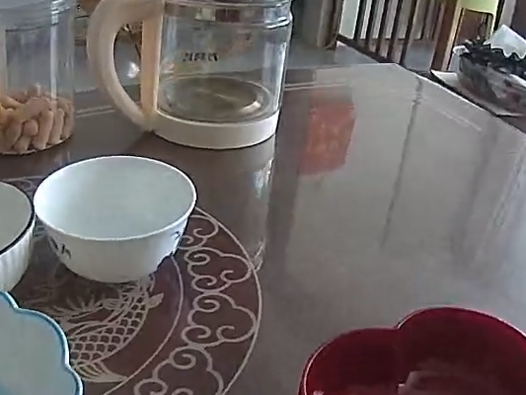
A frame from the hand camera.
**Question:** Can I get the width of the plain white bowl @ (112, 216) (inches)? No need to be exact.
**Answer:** Roughly 4 in

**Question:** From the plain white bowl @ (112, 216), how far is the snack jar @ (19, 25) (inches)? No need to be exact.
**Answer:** Roughly 9 in

